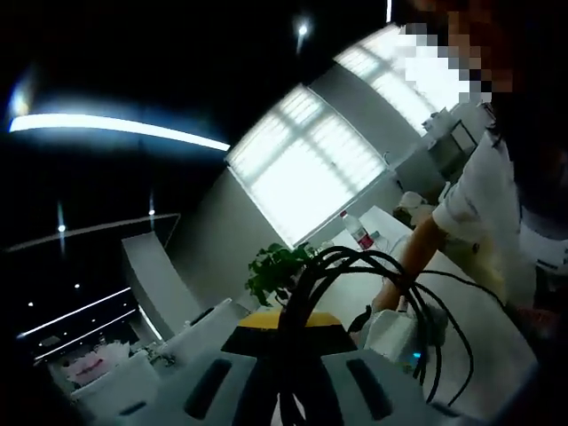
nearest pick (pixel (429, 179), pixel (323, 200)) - pixel (429, 179)
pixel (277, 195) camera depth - 2.74 metres
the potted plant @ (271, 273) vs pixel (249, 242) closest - the potted plant @ (271, 273)
